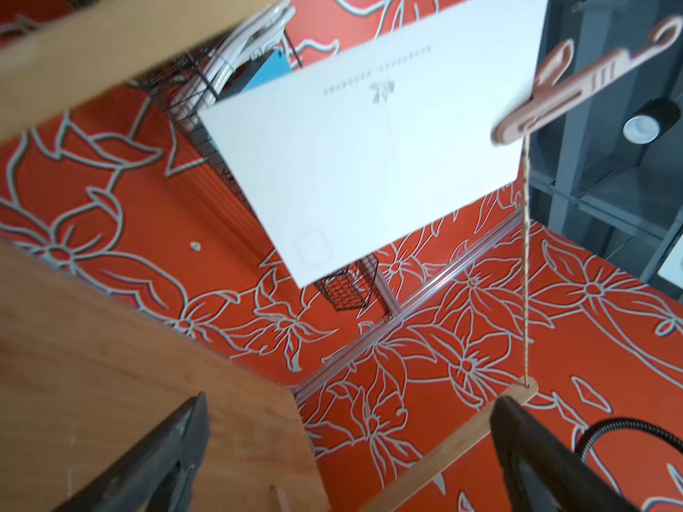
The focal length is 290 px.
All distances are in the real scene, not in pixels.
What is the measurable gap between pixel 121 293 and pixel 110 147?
23.2cm

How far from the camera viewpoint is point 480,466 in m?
0.665

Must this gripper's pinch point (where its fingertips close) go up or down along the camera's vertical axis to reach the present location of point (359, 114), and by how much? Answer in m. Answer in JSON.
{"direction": "up", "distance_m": 0.105}

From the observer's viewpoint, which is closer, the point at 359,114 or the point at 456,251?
the point at 359,114

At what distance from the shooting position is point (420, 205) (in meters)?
0.159

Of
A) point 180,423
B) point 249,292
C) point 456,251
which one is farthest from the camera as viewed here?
point 456,251

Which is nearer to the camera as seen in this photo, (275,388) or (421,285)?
(275,388)

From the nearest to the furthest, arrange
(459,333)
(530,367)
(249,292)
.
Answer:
(249,292) → (530,367) → (459,333)

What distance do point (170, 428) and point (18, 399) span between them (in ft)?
1.140

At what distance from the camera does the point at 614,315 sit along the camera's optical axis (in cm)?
70.0

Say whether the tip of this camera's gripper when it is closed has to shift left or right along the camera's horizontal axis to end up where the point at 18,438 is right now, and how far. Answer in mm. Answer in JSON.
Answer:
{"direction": "left", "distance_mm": 294}

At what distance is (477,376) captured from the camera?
76.1cm

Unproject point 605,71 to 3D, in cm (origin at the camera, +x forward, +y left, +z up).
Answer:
(13.0, -12.6, 8.3)

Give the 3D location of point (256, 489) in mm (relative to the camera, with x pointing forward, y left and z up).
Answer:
(494, 140, -363)

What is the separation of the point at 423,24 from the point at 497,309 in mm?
869

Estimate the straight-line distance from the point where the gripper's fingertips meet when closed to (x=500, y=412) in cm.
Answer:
4.8

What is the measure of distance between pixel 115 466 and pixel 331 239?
4.28 inches

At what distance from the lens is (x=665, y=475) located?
0.536 m

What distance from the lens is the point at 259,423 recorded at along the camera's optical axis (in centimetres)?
61.8

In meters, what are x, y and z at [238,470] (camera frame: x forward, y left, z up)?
(0.487, 0.168, -0.329)

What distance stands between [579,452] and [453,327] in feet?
1.897

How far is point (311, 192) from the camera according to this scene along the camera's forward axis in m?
0.135

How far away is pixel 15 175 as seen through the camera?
0.364m

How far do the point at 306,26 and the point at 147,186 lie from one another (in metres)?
0.323

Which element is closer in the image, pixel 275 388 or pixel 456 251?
pixel 275 388

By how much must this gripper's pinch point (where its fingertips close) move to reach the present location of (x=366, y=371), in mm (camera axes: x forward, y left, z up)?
(797, -77, -284)

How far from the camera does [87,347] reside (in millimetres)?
383
